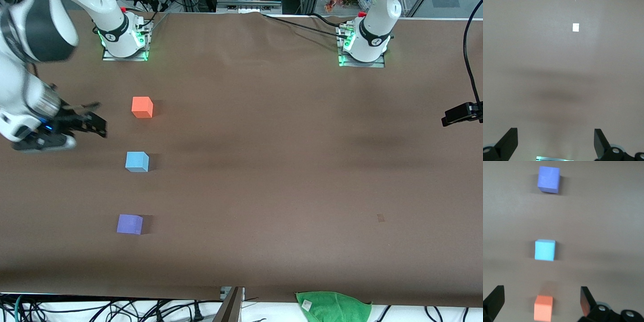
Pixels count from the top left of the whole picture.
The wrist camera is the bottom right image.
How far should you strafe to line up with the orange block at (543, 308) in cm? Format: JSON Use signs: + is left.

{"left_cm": 1.8}

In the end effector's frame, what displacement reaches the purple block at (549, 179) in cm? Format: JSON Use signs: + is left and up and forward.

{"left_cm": -0.4, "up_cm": 21.9, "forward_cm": 24.9}

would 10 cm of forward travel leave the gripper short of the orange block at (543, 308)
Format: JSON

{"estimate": true}

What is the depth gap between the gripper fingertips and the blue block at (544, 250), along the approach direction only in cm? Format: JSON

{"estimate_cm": 25.9}

